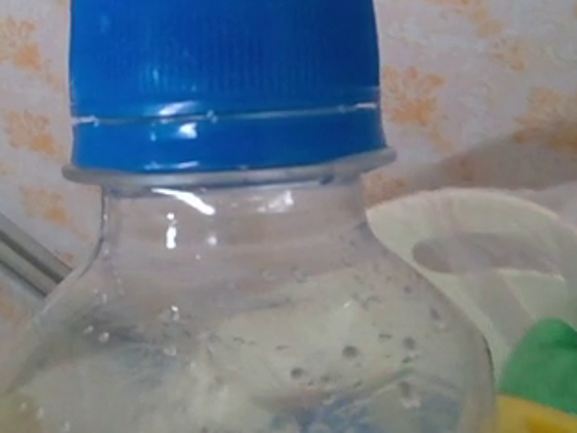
| point (100, 139) depth (from camera) (inches) | 3.0 |
| farther from viewpoint point (58, 63) vs point (98, 19) | point (58, 63) |
| true distance point (58, 63) to point (23, 111) (inches) | 2.9 |
| point (219, 84) distance to camera (inches) | 2.8 |
| camera-to-point (413, 98) distance (inches) | 17.7 |
